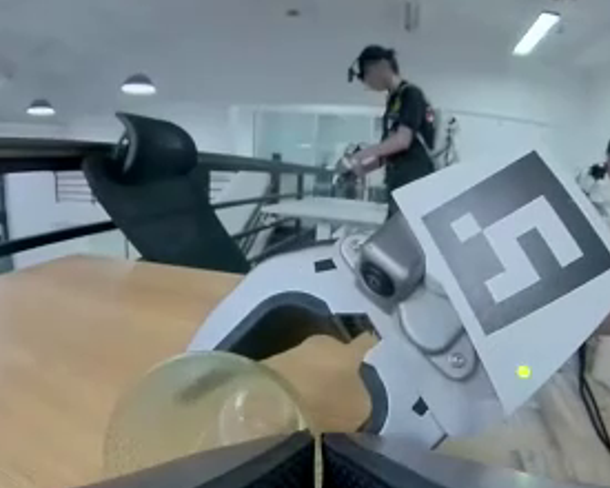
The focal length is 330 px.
Along the viewing direction, how far away is the point at (x=289, y=52), in millimetres? Return JSON.
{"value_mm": 4791}
What's the distance from my viewpoint to the point at (x=200, y=25), in millimetres? Return JSON.
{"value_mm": 4181}
Which object, the point at (x=382, y=285) or the point at (x=96, y=165), has more distance to the camera? Return JSON.
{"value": "point at (x=96, y=165)"}
Tell me which of the point at (x=183, y=347) and the point at (x=249, y=473) sits nearer to the lens. Return JSON.
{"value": "point at (x=249, y=473)"}
Taking 60 millimeters as the threshold, is the point at (x=531, y=360) beyond it from the camera? Return JSON.
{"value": true}
Give an estimate of the distance between the point at (x=531, y=360) and the point at (x=183, y=347). [millimetres] Return JSON.
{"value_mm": 335}
I need the actual distance from the point at (x=96, y=165) to the point at (x=382, y=285), not the on-screen one. [millimetres] Return JSON.
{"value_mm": 792}
